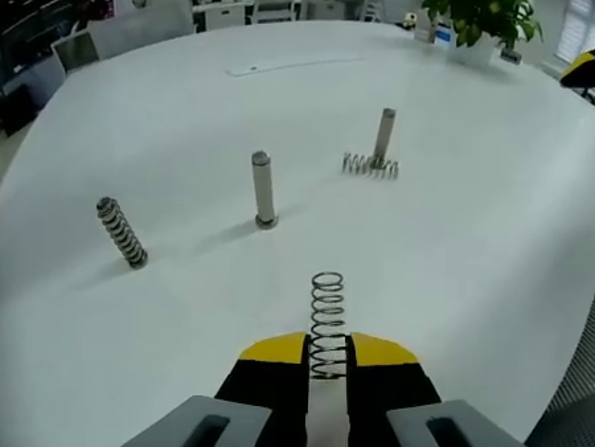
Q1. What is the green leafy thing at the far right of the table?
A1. A potted plant

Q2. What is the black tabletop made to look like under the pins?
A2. The tabletop is white, not black.

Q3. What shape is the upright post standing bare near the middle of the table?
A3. A cylinder with a wider base

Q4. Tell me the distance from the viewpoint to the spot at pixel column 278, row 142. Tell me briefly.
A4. Close to 28 centimetres.

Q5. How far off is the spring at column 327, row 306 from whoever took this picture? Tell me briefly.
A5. I'd estimate 16 centimetres.

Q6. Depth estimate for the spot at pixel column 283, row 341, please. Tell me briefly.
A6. It's about 10 centimetres away.

